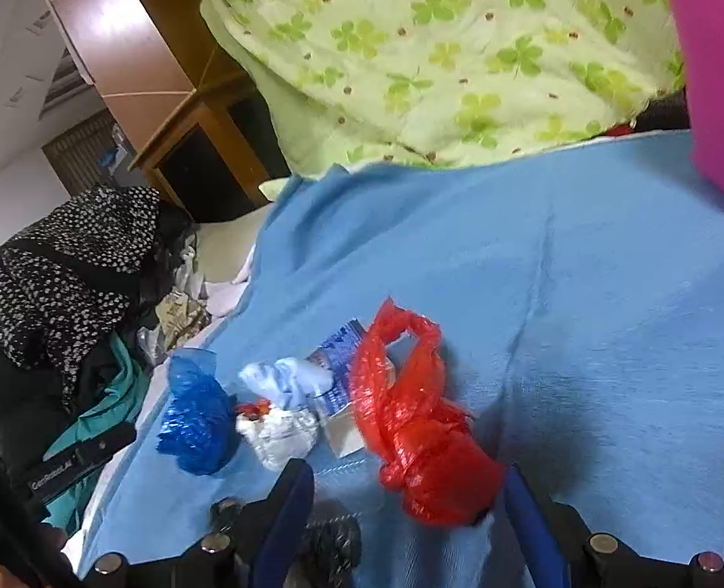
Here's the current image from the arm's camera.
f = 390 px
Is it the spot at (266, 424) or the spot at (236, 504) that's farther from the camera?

spot at (266, 424)

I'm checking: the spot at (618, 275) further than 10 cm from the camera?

Yes

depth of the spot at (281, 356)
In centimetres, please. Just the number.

41.1

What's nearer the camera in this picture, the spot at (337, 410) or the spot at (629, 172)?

spot at (337, 410)

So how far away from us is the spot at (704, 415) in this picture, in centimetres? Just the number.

13.5

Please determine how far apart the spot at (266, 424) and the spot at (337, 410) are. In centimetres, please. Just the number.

6.2

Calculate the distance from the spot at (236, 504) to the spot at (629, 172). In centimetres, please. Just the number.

51.8

